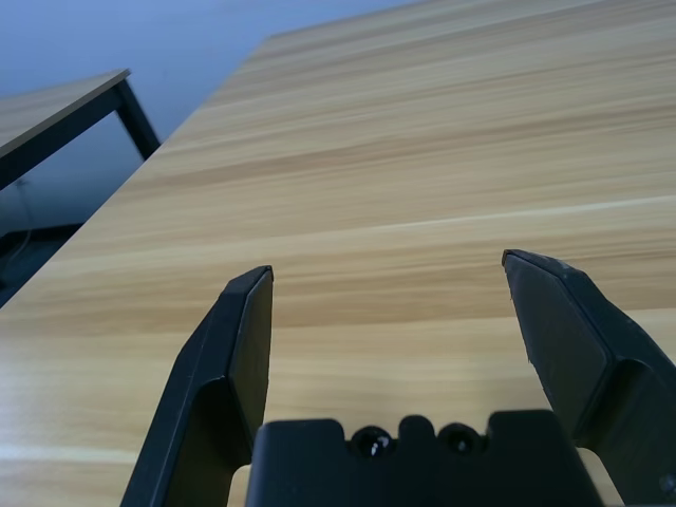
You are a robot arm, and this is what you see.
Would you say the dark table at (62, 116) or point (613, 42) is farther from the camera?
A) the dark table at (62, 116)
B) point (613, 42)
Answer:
A) the dark table at (62, 116)
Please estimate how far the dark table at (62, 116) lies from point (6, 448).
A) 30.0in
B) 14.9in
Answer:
A) 30.0in
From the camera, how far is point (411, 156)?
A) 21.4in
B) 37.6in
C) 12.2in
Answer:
C) 12.2in
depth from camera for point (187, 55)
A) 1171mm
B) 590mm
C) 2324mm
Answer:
A) 1171mm
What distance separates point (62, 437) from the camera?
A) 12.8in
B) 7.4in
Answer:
B) 7.4in
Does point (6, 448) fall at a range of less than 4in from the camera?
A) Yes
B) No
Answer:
B) No
